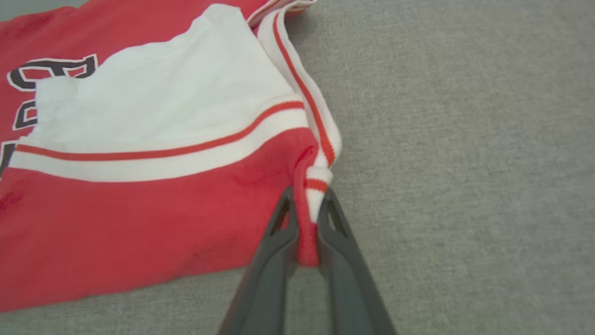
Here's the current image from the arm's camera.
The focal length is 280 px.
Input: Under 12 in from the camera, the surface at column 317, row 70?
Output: Yes.
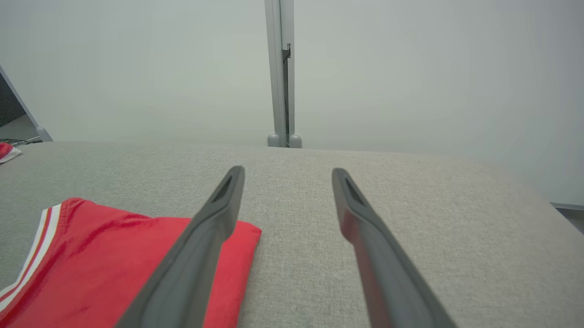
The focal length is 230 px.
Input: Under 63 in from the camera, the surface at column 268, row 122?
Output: Yes.
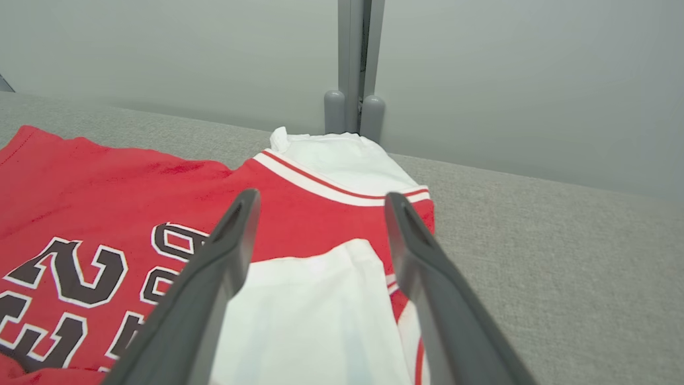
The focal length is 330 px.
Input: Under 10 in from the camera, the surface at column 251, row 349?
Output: Yes.
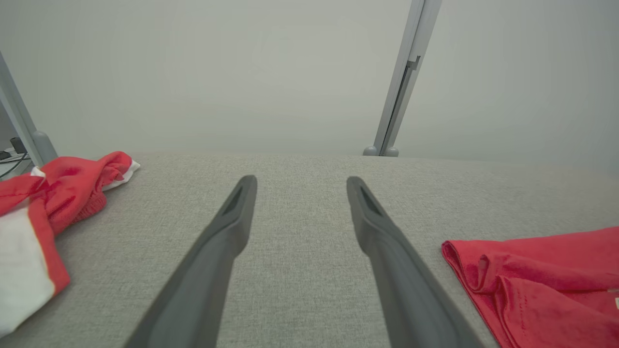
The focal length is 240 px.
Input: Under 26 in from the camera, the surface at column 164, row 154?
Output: Yes.
